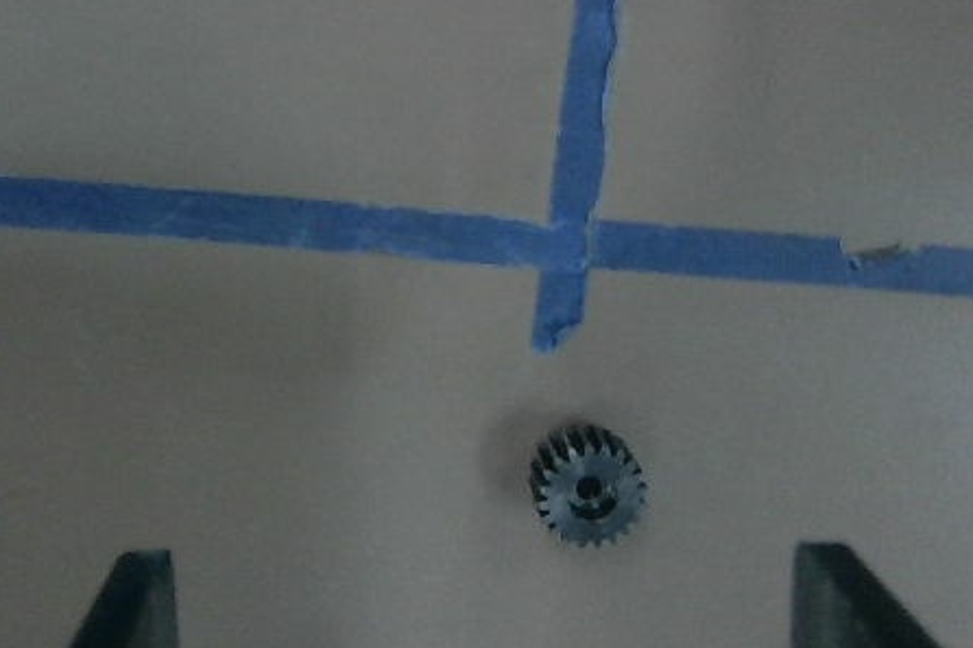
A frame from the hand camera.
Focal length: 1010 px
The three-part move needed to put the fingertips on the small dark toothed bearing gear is 2.3 centimeters to the right, 0.1 centimeters up and 3.7 centimeters forward.
